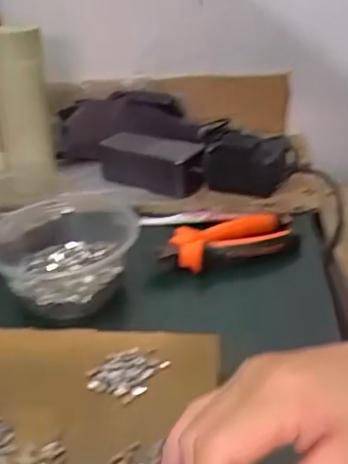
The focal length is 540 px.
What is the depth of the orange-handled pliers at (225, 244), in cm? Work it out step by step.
Edges: (159, 255), (292, 231)
Actual span parallel to the image plane ≈ 13.4 cm
Span in pixels = √((292 − 159)² + (255 − 231)²) = 135 px
Distance = focal length × actual span / span in pixels = 540 × 13.4 / 135 = 53.6 cm
